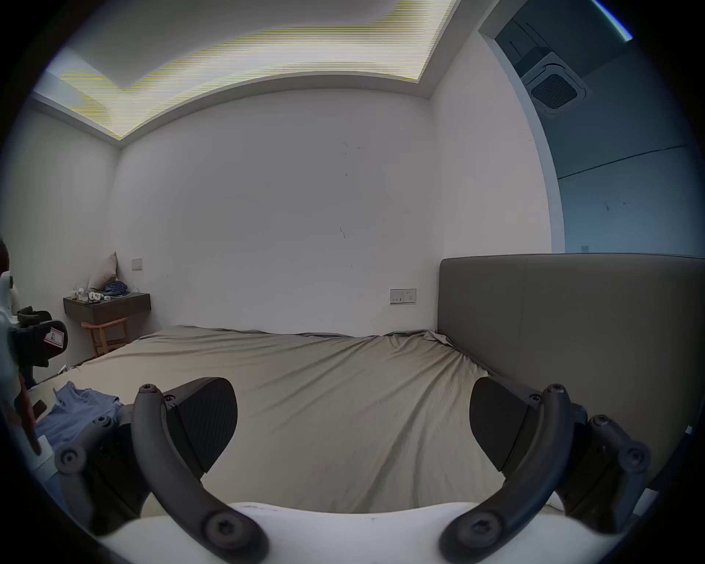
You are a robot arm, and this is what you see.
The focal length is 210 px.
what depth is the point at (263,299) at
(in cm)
126.5 centimetres
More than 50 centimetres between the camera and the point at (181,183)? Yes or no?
yes
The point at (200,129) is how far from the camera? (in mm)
1104 millimetres
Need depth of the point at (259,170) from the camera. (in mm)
1189 millimetres
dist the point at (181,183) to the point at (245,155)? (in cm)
58.3 centimetres
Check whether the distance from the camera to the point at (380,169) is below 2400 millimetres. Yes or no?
yes
